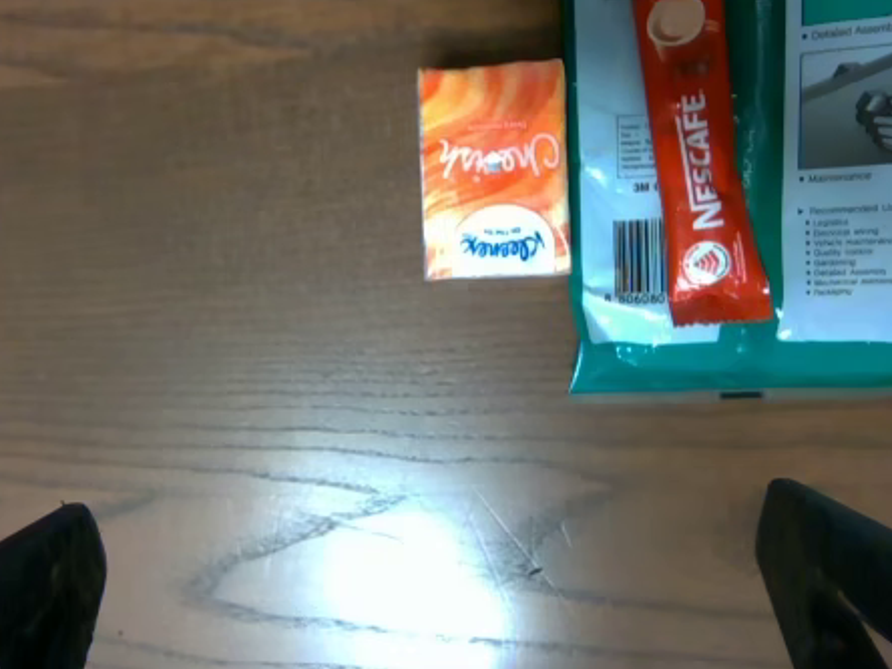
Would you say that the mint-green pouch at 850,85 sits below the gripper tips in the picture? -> No.
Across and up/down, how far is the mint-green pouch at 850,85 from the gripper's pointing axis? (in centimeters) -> 14.4 to the right / 5.1 up
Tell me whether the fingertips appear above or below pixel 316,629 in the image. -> Above.
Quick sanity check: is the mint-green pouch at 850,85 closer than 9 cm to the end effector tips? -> No.
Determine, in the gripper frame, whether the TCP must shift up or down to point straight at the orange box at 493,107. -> up
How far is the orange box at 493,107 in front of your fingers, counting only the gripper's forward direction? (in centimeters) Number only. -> 15.9
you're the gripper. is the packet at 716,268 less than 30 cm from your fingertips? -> Yes.
